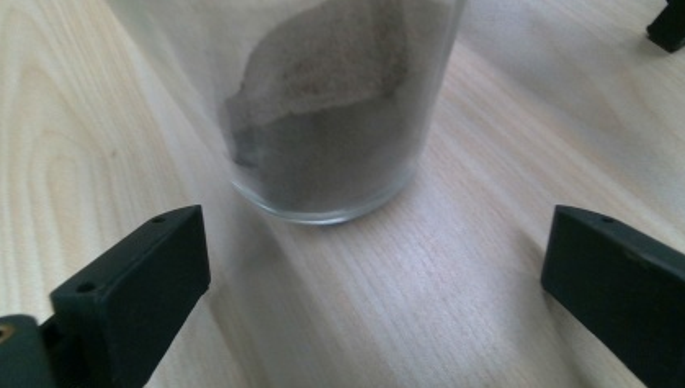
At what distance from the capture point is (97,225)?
0.071 m

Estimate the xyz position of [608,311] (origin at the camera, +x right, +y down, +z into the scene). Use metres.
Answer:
(0.034, 0.015, 0.045)

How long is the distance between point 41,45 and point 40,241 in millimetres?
60

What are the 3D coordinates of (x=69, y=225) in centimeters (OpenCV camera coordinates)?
(-5.6, 0.6, 7.2)

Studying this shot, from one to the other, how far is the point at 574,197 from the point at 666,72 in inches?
1.68

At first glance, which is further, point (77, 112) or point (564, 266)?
point (77, 112)

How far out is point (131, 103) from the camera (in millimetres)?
85

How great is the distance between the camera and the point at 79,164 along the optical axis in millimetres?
78

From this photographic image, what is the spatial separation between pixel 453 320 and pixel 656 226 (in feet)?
0.140

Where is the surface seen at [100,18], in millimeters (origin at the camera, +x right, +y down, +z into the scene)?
(-69, -50, 100)

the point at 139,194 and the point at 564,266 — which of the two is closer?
the point at 564,266

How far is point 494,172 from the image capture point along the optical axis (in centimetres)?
7.2

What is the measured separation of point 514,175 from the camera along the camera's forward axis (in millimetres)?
71

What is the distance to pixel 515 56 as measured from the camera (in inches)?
3.38

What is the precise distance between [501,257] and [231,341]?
50mm

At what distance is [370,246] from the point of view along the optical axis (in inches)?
2.62

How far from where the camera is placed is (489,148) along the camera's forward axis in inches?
2.94

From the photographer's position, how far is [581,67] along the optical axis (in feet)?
0.273

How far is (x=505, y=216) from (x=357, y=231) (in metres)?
0.029

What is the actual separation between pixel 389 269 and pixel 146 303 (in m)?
0.039

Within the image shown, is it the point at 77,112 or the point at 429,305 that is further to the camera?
the point at 77,112
